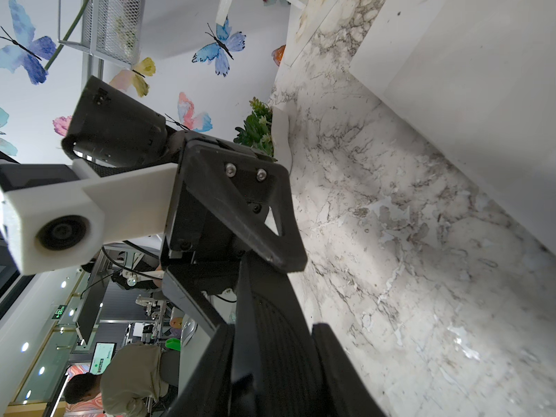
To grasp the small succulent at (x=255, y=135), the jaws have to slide left.
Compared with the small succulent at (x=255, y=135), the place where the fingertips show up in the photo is lower.
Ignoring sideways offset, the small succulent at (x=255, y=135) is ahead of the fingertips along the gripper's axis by 0.341 m.
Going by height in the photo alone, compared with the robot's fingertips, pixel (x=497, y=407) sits lower.
